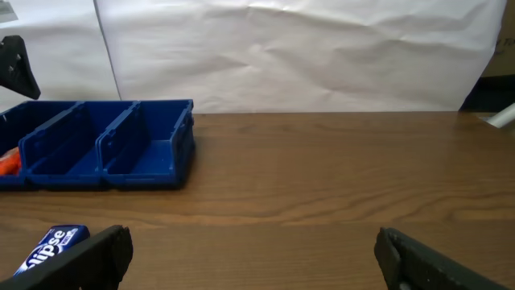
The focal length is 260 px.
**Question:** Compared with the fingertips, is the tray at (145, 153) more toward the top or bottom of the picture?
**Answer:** top

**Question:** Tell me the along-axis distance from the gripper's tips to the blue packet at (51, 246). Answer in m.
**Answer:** about 0.108 meters

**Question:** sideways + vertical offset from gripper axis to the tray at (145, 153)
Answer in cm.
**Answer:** 19.8 centimeters left; 15.1 centimeters down

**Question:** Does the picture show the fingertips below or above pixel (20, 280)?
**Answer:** above

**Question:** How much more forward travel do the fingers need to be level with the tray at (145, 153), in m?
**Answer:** about 0.319 meters

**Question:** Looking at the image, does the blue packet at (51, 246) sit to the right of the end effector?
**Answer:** no

